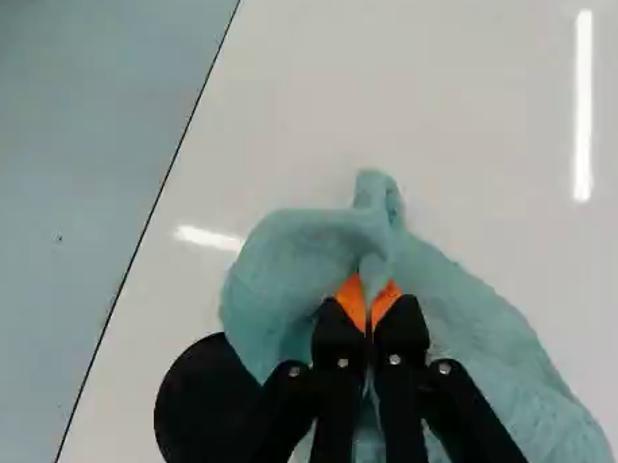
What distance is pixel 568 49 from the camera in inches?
9.94

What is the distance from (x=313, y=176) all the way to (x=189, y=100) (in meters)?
1.21

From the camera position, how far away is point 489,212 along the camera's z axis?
0.22 metres

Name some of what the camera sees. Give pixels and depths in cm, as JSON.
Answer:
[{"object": "table", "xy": [463, 99], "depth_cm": 25.5}, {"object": "green towel", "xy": [502, 366], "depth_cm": 14.9}, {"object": "round black disc", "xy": [204, 400], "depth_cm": 21.8}]

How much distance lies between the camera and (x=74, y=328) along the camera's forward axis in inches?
42.79

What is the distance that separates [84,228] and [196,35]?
2.821ft

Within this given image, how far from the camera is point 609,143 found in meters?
0.22

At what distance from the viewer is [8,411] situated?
3.412 feet

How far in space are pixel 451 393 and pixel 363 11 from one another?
332 millimetres

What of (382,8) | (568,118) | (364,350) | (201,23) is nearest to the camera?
(364,350)

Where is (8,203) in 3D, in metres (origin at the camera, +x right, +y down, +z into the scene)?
(-1.017, -0.097, 1.277)

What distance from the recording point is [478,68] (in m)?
0.26

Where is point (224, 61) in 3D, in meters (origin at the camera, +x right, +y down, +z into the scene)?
(-0.074, -0.154, 0.308)

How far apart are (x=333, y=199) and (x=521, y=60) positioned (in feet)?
0.70

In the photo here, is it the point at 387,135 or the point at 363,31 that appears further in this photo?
the point at 363,31

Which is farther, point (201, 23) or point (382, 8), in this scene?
point (201, 23)

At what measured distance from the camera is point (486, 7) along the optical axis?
0.924 feet

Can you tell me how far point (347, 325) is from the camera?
12.9cm
